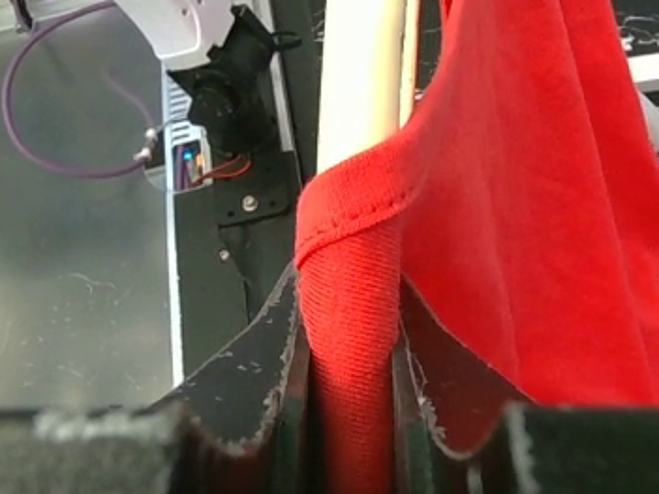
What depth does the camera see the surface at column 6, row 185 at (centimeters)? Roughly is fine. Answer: approximately 76 centimeters
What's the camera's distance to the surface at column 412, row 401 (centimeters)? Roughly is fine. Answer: approximately 8 centimeters
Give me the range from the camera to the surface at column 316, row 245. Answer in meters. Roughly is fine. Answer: approximately 0.10 meters
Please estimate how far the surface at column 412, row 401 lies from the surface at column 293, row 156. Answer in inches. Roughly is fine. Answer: approximately 25 inches
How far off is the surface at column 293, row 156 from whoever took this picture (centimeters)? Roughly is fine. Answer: approximately 70 centimeters
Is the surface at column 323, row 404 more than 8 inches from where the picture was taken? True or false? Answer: false
